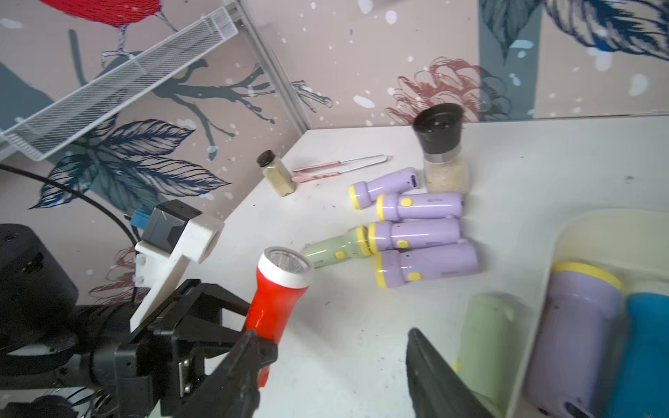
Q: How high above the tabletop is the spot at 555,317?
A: Measured up from the tabletop, the spot at 555,317 is at 3.5 cm.
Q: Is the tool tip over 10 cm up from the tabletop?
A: Yes.
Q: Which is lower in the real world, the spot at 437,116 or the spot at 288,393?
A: The one that's lower is the spot at 288,393.
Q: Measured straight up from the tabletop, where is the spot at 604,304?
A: Relative to the tabletop, the height of the spot at 604,304 is 4.0 cm.
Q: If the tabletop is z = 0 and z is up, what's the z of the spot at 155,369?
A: The spot at 155,369 is 18.0 cm above the tabletop.
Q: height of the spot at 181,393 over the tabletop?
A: Measured up from the tabletop, the spot at 181,393 is at 16.0 cm.
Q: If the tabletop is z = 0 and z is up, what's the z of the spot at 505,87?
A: Relative to the tabletop, the height of the spot at 505,87 is 3.8 cm.
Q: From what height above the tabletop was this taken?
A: The camera is 30.6 cm above the tabletop.
